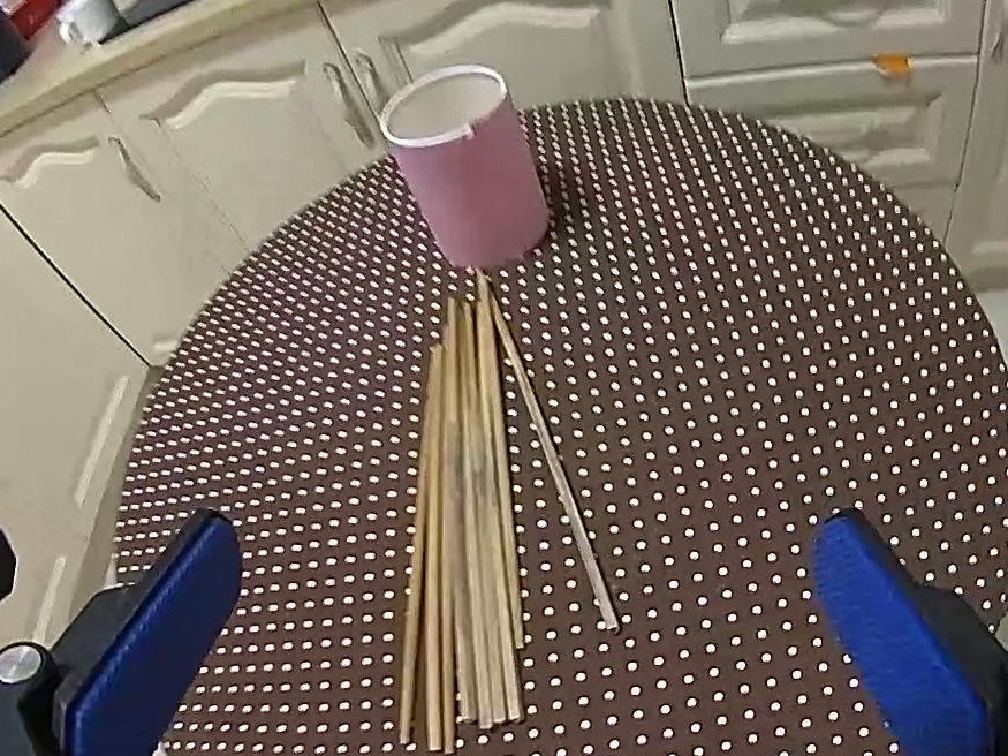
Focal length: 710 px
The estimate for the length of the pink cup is 0.134m.
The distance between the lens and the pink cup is 0.425m.
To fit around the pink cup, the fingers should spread 0.076m.
